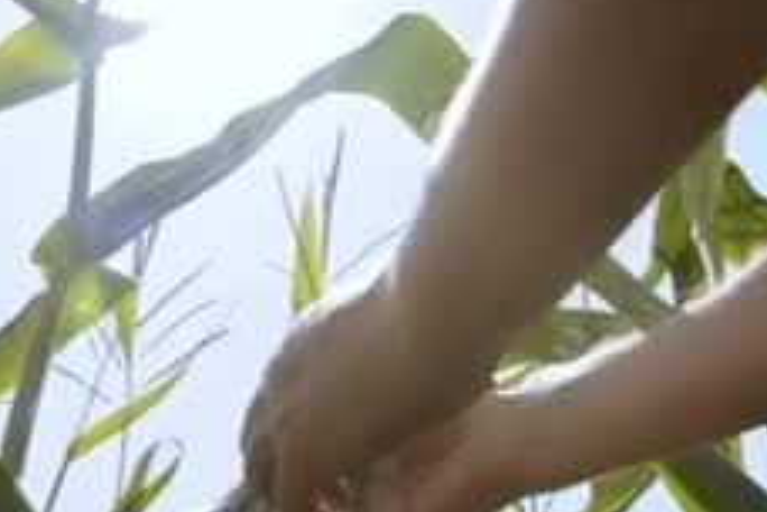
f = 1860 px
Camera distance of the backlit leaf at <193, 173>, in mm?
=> 1186
